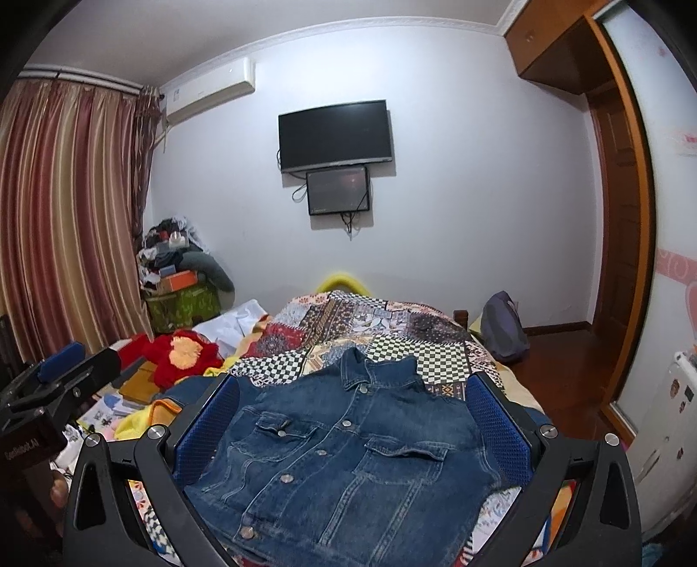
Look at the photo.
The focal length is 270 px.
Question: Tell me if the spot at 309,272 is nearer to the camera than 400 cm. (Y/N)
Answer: Y

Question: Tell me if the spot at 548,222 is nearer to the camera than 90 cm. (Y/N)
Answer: N

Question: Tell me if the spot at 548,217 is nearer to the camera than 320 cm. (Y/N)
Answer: Y

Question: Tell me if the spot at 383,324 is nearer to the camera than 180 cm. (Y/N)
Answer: Y

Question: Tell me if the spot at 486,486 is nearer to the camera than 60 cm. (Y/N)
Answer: Y

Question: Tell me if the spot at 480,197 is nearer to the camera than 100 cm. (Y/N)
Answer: N

